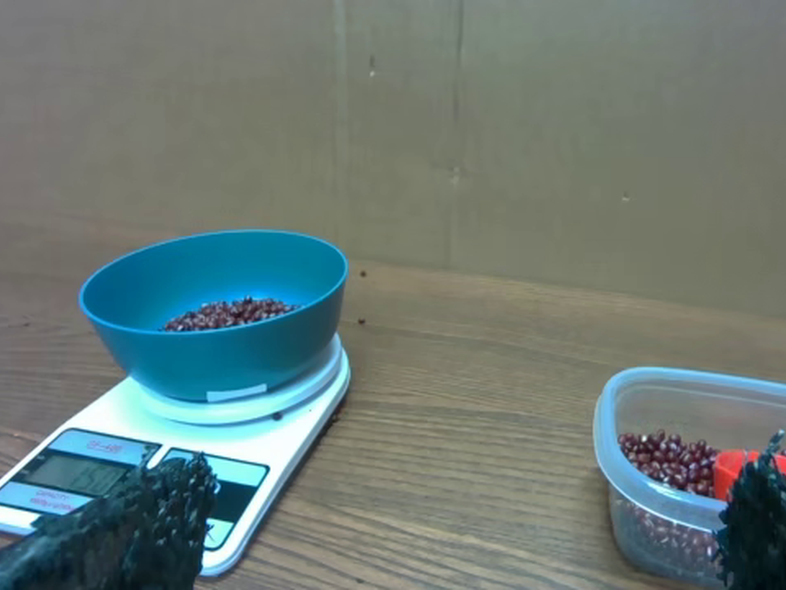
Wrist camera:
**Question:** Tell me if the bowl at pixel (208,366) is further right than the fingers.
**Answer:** No.

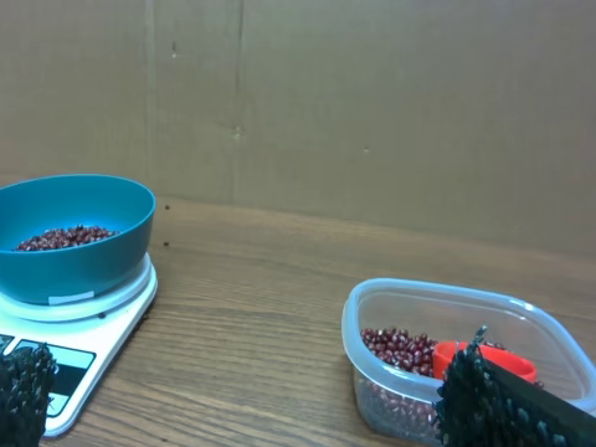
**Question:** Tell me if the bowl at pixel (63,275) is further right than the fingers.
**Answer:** No.

